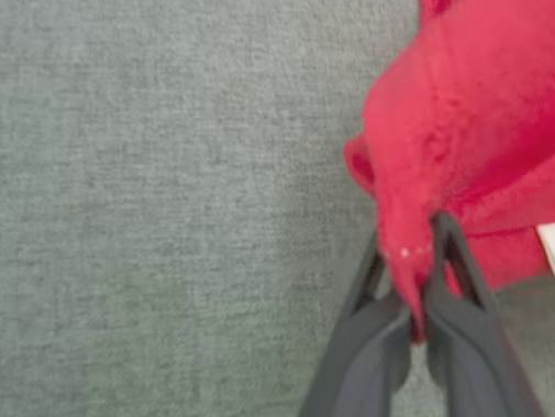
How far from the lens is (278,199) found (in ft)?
0.43

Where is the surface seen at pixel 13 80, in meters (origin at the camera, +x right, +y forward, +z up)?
(-0.062, 0.143, 0.031)

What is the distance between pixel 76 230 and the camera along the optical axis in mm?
129

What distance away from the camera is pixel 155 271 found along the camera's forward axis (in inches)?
4.93

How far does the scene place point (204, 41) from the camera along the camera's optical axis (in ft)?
0.49

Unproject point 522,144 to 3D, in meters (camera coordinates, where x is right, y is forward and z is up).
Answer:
(0.060, 0.127, 0.015)

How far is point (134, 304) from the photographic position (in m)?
0.12

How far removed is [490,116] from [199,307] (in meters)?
0.08

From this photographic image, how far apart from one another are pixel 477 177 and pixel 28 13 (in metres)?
0.12

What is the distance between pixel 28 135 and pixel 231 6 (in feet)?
0.20

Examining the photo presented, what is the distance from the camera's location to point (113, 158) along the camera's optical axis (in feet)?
0.44

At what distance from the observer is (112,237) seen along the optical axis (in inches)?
5.04

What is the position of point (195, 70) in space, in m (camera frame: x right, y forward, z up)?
(-0.021, 0.145, 0.036)

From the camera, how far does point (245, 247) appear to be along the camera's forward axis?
0.417ft

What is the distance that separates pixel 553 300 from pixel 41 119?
0.13 m

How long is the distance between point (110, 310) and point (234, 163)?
4.0cm

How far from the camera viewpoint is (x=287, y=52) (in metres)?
0.15

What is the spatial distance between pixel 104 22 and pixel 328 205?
0.08 m
